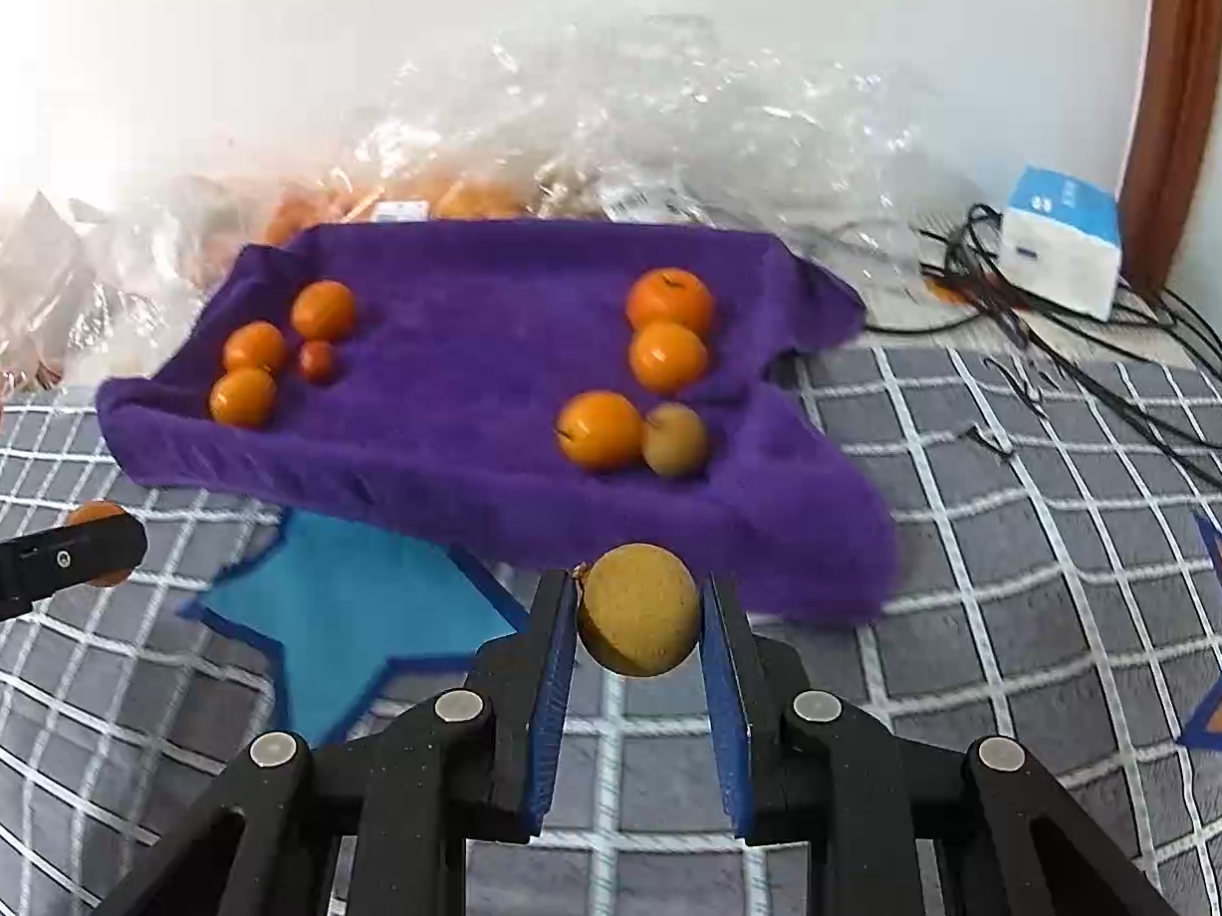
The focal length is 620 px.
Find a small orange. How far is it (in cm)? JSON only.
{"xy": [666, 355], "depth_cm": 26.6}
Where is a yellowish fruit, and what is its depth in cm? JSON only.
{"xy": [638, 616], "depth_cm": 10.7}
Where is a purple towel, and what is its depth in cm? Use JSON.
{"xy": [484, 325], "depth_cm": 33.2}
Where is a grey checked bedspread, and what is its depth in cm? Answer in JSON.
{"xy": [1060, 611], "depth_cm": 17.6}
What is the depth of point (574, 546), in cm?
20.8
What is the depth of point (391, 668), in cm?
19.3
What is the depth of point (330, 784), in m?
0.07
